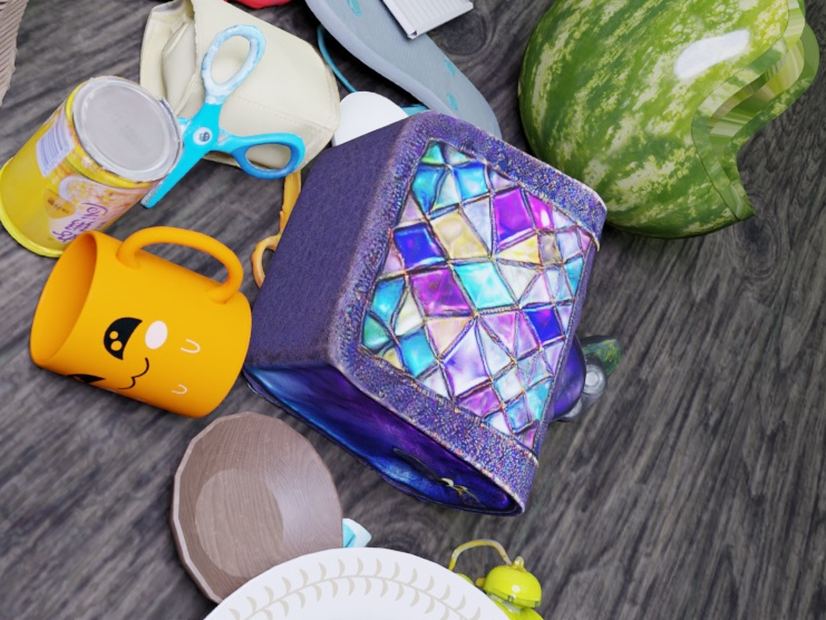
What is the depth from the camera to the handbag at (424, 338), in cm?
65.2
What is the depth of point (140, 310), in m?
0.52
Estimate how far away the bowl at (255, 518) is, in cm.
58.4
